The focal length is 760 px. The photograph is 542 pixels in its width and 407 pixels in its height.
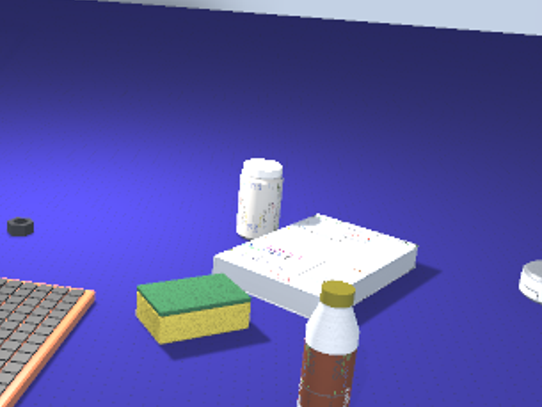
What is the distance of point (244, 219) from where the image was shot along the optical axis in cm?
110.8

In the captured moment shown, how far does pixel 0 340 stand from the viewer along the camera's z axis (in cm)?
74.8

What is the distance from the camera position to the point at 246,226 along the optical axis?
43.64 inches

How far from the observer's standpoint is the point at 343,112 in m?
2.09

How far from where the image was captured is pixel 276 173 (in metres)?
1.09

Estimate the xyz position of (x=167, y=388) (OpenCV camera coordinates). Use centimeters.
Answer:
(-9.9, 17.8, 72.8)

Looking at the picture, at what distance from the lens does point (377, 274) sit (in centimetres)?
98.1

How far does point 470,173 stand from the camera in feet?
5.23

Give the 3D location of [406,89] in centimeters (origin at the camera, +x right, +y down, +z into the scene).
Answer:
(45.1, -38.0, 255.4)

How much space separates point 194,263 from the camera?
3.337ft

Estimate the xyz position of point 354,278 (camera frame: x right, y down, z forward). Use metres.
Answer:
(0.103, 0.092, 0.940)

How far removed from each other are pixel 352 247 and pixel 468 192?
0.50 metres

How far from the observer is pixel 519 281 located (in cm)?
106.4
